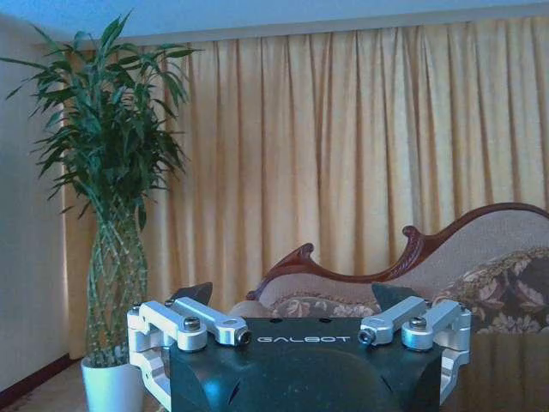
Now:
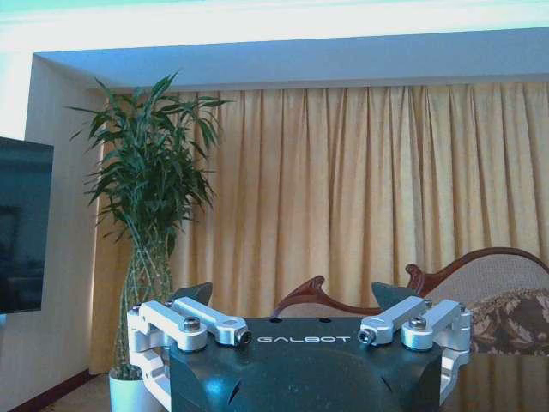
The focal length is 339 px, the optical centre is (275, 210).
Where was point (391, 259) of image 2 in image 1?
[386, 222]
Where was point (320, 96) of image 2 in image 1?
[303, 44]
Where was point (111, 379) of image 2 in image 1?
[84, 368]
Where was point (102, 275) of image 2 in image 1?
[75, 254]
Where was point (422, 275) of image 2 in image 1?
[421, 236]
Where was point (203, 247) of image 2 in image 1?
[182, 219]
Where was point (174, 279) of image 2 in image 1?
[149, 255]
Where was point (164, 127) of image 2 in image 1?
[122, 83]
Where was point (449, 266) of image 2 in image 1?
[450, 226]
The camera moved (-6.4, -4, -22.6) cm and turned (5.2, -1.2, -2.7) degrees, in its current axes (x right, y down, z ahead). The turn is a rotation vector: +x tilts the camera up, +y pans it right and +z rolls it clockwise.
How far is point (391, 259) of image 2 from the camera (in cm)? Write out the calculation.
Same point in image 1: (386, 222)
Lens distortion: small
Without the rotation = (386, 222) rotated by (-5.2, 1.2, 2.7) degrees = (393, 259)
Shift in x = 393 - 391 = 2 px, too small to triangulate
Depth by eye: about 252.5 cm
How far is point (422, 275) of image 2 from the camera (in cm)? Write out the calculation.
Same point in image 1: (421, 236)
Lens distortion: small
Without the rotation = (421, 236) rotated by (-5.2, 1.2, 2.7) degrees = (429, 275)
Shift in x = 429 - 422 = 7 px, too small to triangulate
Depth by eye: about 201.8 cm
